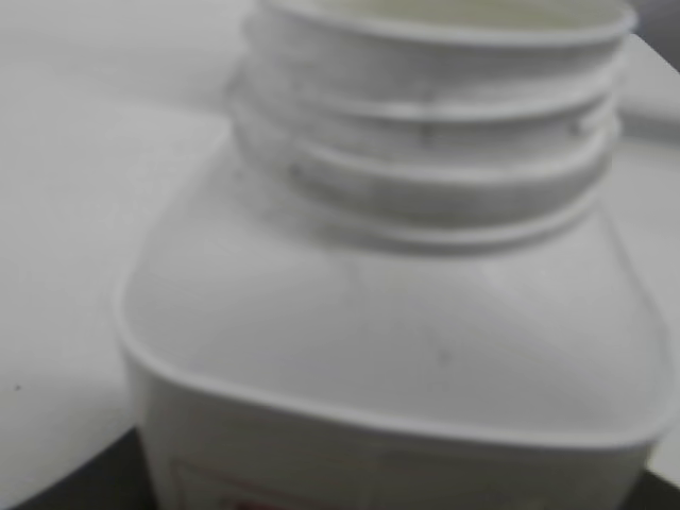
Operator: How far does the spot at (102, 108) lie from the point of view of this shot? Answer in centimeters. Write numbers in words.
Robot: twenty-eight centimetres
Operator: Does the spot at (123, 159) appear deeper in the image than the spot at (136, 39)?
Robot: no
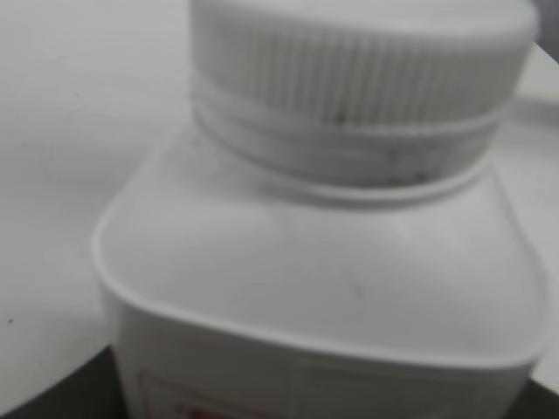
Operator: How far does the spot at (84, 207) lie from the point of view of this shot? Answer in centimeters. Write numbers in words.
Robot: twenty-two centimetres
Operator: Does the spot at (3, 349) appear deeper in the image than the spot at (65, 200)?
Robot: no
